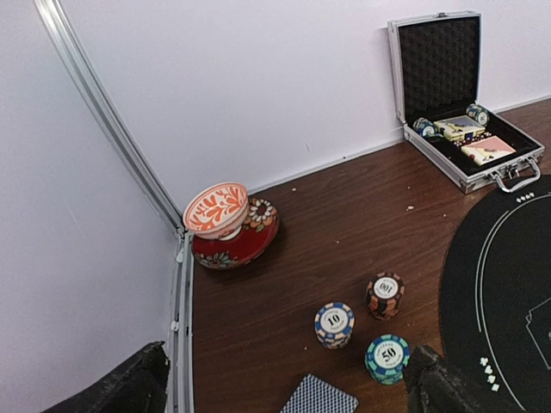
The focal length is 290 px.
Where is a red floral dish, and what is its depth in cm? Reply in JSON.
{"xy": [217, 254], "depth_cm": 45.8}
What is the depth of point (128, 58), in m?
0.391
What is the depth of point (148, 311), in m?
0.395
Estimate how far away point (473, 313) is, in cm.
26.9
